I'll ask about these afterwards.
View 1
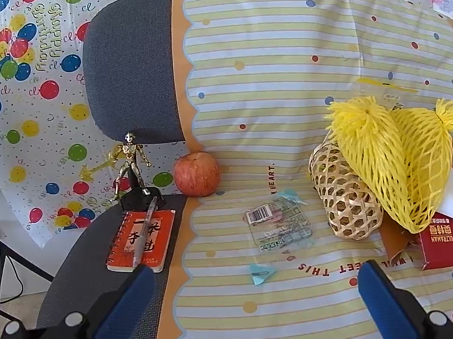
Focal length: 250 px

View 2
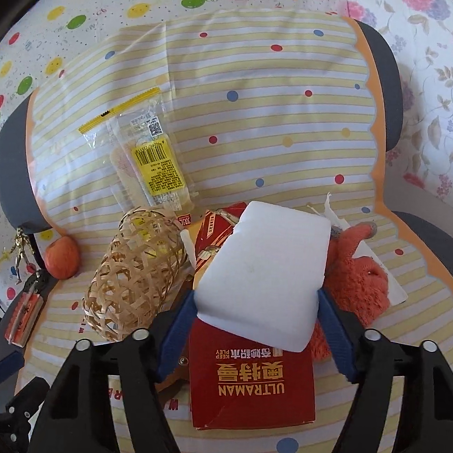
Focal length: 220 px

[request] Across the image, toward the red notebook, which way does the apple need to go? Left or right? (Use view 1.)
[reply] left
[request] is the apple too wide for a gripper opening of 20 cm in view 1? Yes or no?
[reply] no
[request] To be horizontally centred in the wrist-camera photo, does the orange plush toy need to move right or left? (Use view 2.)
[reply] left
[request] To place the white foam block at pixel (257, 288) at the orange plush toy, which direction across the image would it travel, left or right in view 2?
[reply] right
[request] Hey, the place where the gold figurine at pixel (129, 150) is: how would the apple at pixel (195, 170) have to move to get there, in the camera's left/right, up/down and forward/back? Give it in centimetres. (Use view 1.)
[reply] 10.8 cm left / 3.4 cm up / 1.4 cm back
